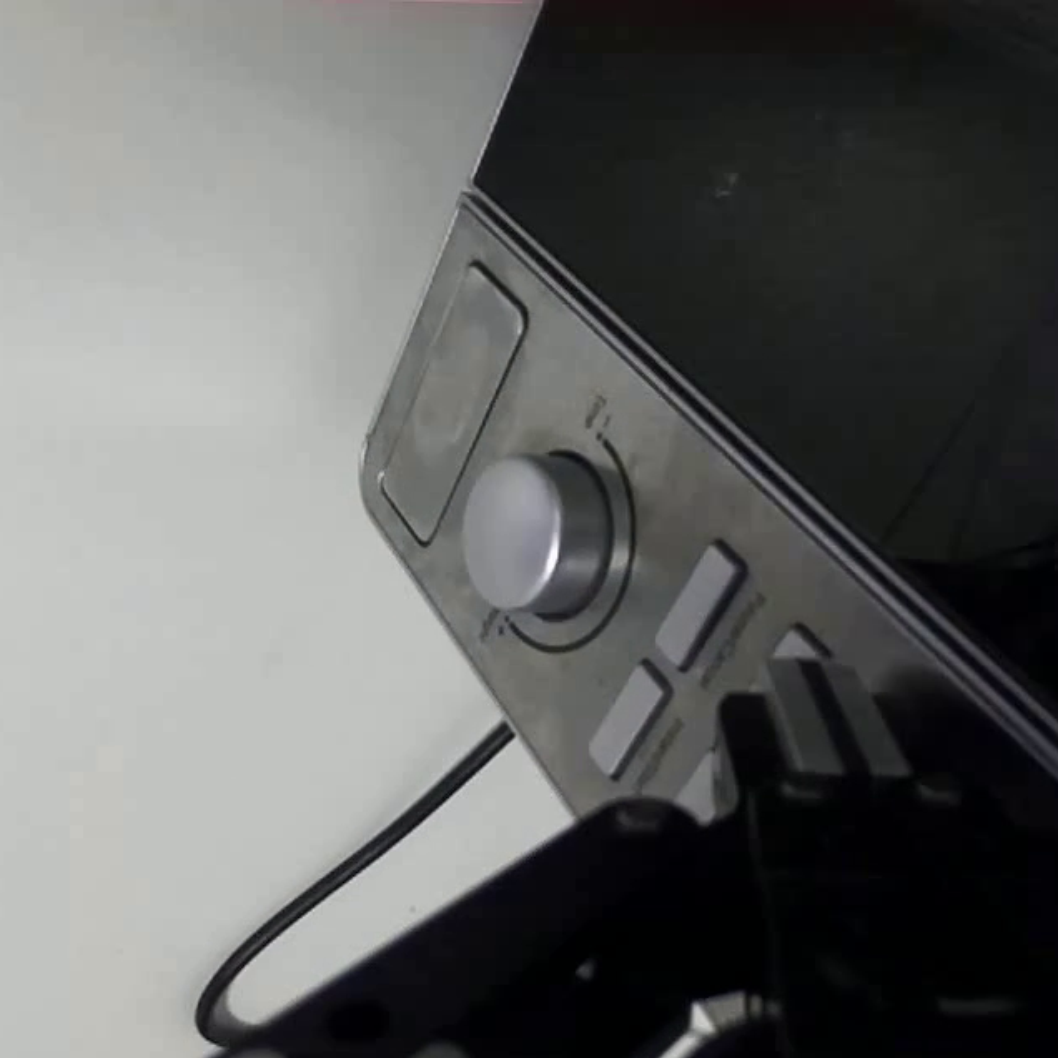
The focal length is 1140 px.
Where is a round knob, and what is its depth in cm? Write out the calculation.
Position in the image: (536, 533)
Opposite edges: (539, 454), (539, 617)
Apparent size = 617 - 454 = 163 px
Real size: about 3.0 cm
Depth = focal length * real size / apparent size = 1140 * 3.0 / 163 = 21.0 cm
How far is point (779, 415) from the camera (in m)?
0.184
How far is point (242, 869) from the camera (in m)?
0.390
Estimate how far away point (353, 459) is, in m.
0.298
